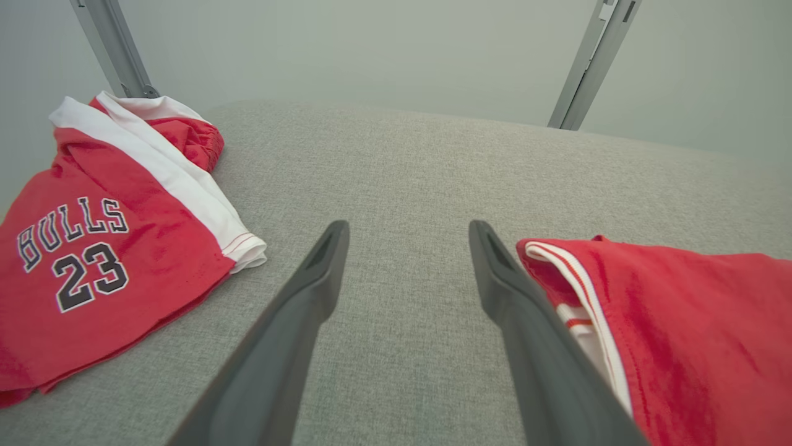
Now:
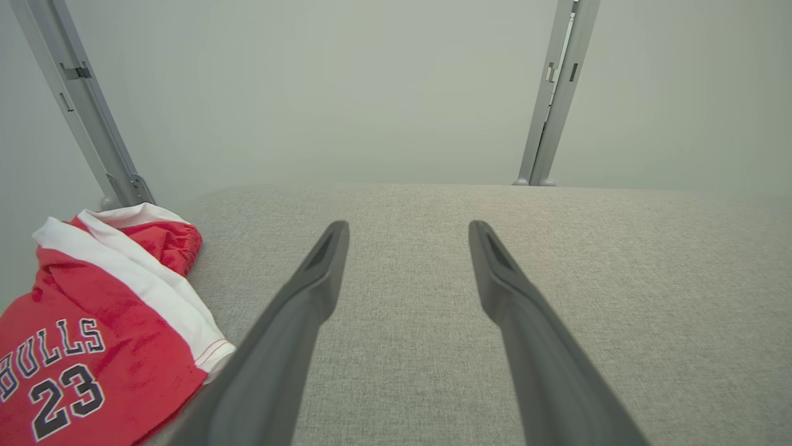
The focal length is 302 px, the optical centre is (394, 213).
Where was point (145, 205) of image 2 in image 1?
[164, 99]
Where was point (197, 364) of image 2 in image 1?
[224, 253]
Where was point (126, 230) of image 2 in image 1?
[146, 121]
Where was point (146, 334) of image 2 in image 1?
[171, 222]
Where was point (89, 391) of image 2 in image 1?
[112, 271]
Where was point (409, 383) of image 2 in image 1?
[437, 293]
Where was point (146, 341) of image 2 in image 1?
[170, 228]
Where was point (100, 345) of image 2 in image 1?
[123, 227]
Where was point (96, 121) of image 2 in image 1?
[107, 23]
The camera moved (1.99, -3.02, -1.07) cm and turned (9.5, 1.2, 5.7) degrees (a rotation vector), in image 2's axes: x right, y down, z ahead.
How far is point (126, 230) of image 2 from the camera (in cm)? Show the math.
Same point in image 1: (146, 121)
Lens distortion: too large to triangulate
Depth ≈ 26.1 cm
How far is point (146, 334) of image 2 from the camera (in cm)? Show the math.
Same point in image 1: (171, 222)
Lens distortion: too large to triangulate
Depth ≈ 20.0 cm
